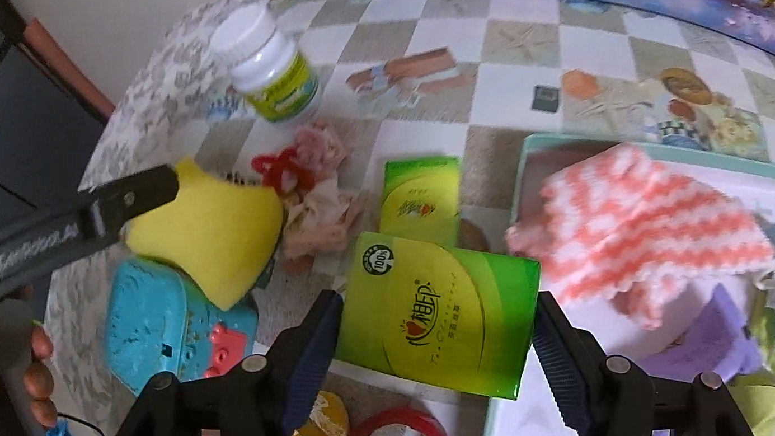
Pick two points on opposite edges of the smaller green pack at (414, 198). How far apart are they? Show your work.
Actual size: about 4.6 cm
Edges: (382, 196), (459, 202)
Size in the image = sqrt((459 - 382)^2 + (202 - 196)^2) = 77 px
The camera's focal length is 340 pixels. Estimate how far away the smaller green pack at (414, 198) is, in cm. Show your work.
Depth = focal length * actual size / size in the image = 340 * 4.6 / 77 = 20.3 cm
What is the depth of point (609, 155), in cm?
15.2
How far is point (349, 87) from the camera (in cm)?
27.8
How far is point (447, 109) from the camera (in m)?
0.249
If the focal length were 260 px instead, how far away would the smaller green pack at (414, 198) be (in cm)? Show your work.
Depth = focal length * actual size / size in the image = 260 * 4.6 / 77 = 15.5 cm
